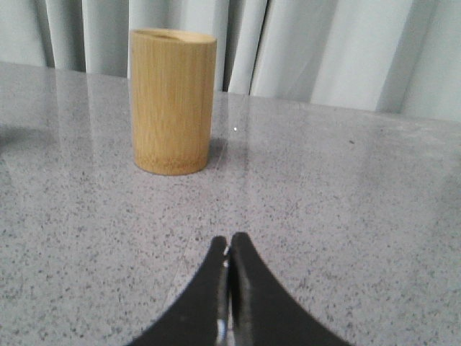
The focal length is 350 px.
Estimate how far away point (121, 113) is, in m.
0.499
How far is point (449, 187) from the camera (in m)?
0.391
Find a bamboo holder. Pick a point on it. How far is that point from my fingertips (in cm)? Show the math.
Where the fingertips would meet: at (237, 262), depth ≈ 11.7 cm
Bamboo holder: at (171, 60), depth ≈ 29.6 cm
Ahead = object depth - fingertip depth = 29.6 - 11.7 = 17.9 cm
Right of the fingertips ≈ -5.0 cm
Down from the fingertips ≈ -11.8 cm
Total distance = √(ahead² + right² + down²) = √(17.9² + (-5.0)² + (-11.8)²) = 22.0 cm
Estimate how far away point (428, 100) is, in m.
0.663
